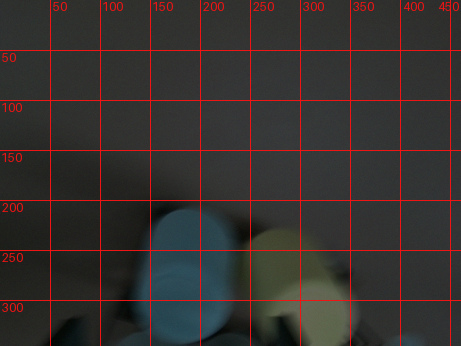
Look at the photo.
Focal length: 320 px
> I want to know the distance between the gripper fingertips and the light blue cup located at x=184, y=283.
Around 3 centimeters
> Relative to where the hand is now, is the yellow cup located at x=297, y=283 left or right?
Right
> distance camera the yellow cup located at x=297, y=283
Around 20 centimeters
